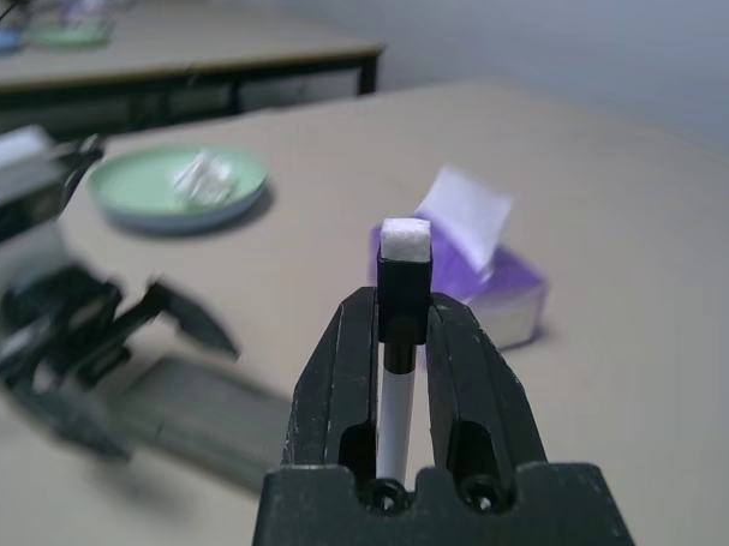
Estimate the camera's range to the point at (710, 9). 109.1 cm
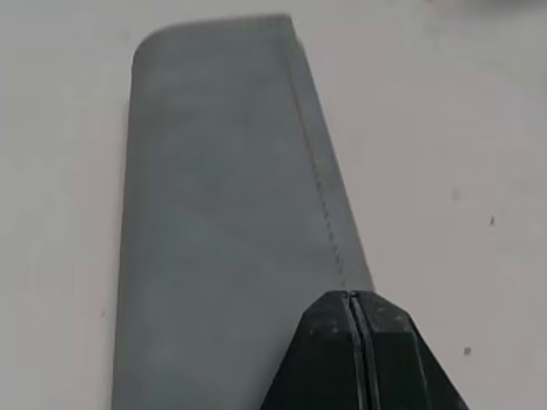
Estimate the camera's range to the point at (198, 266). 13.2 cm
